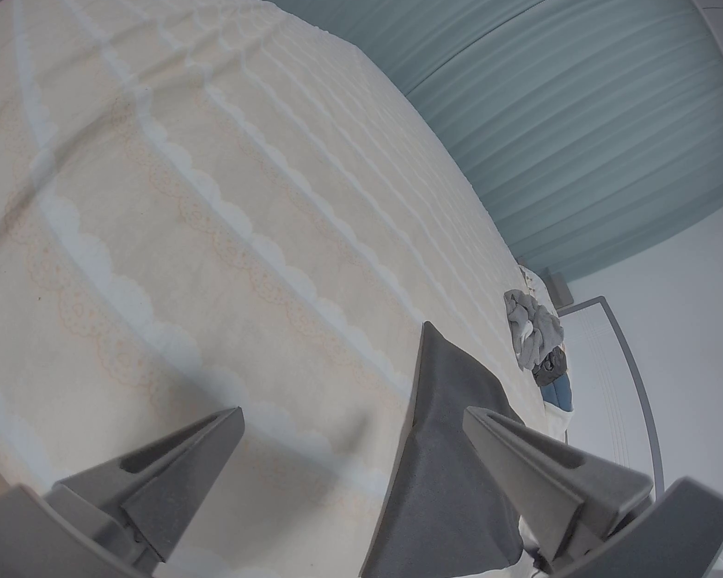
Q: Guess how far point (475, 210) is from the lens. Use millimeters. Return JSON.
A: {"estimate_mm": 833}
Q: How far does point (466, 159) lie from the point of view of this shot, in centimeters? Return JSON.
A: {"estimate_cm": 132.9}
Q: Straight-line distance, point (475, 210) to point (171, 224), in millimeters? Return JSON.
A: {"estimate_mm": 938}
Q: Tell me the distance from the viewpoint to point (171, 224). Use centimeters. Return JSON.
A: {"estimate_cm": 10.3}
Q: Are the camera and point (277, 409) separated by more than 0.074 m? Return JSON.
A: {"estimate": true}
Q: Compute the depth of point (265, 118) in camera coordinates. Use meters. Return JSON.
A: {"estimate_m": 0.189}
